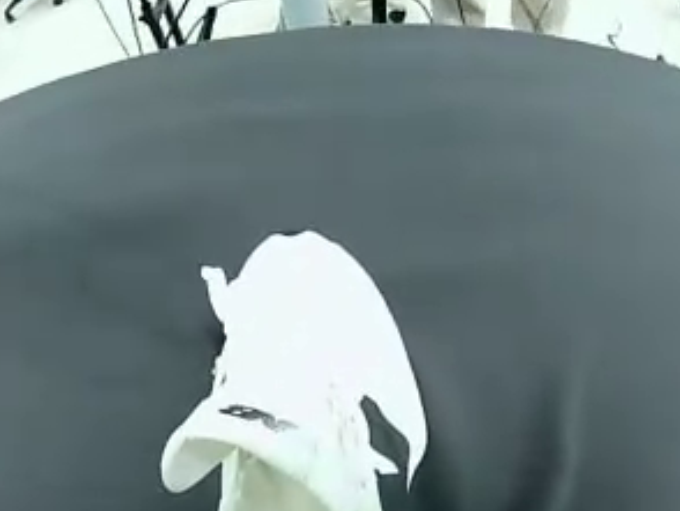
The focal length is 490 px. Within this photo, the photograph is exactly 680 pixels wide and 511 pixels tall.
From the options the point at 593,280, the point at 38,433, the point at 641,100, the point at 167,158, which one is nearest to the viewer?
the point at 38,433

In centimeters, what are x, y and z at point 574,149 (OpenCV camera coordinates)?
(20.5, -10.4, 39.1)

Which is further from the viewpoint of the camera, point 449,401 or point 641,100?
point 641,100

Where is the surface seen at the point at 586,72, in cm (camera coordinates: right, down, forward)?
(26.2, -21.0, 45.2)

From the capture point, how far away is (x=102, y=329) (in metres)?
0.319

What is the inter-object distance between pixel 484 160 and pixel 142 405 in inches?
12.40

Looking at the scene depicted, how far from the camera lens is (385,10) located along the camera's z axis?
3.891 ft

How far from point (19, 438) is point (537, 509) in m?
0.356

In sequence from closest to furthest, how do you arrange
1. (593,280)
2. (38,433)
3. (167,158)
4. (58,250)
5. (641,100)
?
(38,433) → (593,280) → (58,250) → (167,158) → (641,100)

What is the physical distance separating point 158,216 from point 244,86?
0.160 metres

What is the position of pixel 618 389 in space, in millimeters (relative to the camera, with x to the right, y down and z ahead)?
(189, 76, 281)

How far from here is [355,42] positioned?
47.1cm

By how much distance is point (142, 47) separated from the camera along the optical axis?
73.32 inches

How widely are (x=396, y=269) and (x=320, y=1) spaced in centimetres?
76.5

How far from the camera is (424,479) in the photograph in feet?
0.846

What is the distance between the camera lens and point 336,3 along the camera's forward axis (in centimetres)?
175.2

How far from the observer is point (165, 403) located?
0.288 metres

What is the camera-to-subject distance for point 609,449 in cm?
26.1

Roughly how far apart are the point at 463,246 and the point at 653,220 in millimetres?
181

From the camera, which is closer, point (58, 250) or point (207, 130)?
point (58, 250)

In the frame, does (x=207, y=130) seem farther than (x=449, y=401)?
Yes

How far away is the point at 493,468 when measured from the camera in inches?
10.21
